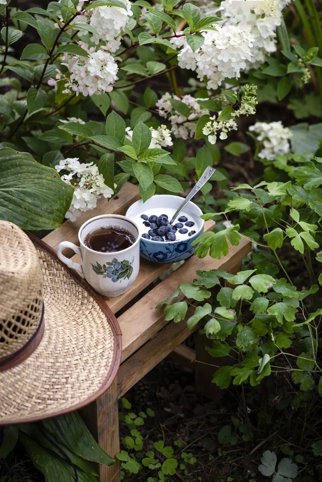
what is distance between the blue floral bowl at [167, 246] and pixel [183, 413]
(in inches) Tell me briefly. Estimated: 15.5in.
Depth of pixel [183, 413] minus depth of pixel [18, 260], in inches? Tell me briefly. The gap is 15.7in.
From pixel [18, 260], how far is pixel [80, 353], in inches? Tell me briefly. 5.6in
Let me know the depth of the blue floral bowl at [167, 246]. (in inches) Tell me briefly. The blue floral bowl at [167, 246] sits about 38.6in away.
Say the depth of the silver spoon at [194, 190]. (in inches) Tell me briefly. The silver spoon at [194, 190] sits about 40.5in away.
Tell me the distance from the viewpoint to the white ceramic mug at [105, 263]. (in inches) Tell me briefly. It's roughly 36.4in from the lens.
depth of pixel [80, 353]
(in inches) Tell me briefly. The camera is 35.2in from pixel [80, 353].
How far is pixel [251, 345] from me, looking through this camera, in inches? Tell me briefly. Looks like 38.6in.
